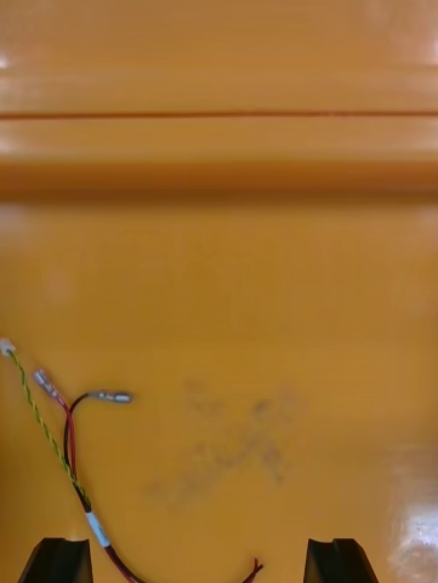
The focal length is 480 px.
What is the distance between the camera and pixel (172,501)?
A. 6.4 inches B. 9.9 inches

B

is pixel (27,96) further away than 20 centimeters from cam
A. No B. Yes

A

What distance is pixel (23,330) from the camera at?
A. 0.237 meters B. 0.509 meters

A

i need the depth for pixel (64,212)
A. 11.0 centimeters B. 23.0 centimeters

B

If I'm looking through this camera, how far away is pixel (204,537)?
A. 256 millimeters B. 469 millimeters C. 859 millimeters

A

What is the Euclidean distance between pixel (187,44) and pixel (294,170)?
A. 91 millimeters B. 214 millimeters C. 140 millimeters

A

